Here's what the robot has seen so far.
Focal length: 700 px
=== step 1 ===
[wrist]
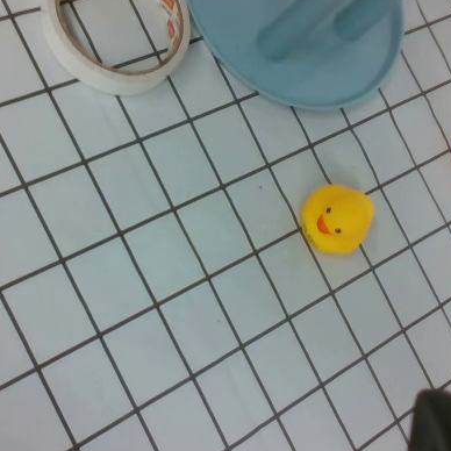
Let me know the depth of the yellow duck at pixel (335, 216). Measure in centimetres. 44.7 centimetres
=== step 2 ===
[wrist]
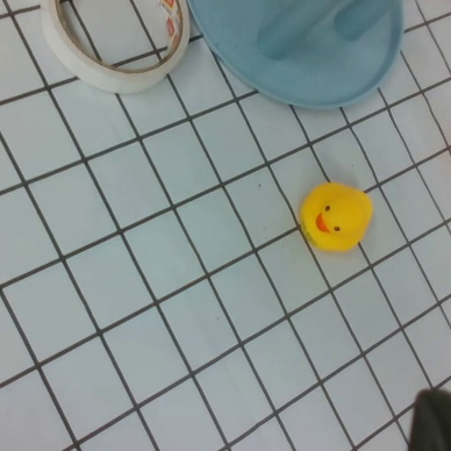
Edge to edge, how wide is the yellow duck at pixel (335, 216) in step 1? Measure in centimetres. 4.7 centimetres
